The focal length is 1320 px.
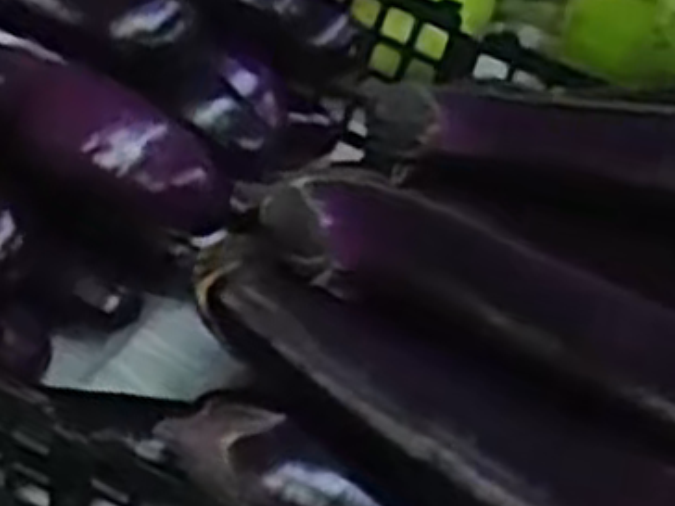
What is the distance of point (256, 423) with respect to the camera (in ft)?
1.752

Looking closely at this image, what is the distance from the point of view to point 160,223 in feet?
2.174

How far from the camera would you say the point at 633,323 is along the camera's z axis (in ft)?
1.747

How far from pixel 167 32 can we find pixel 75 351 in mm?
186

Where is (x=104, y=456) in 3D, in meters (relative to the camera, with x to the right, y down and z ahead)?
(-0.100, 0.088, 0.565)

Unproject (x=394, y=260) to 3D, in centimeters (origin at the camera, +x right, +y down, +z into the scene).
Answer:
(2.4, 0.3, 55.7)

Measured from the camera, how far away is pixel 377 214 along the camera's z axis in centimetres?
56.3

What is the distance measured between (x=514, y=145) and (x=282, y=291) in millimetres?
167

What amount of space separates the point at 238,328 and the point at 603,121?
0.212 m

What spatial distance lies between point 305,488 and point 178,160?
0.185 metres

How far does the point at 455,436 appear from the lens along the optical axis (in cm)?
51.7

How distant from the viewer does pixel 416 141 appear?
27.01 inches

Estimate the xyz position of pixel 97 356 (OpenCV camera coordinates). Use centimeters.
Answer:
(-13.3, 5.8, 72.9)

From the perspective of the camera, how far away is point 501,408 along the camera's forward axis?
0.530m

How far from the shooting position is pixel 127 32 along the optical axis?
68.0 cm

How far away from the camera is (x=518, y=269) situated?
556mm

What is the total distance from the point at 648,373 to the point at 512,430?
0.187 ft
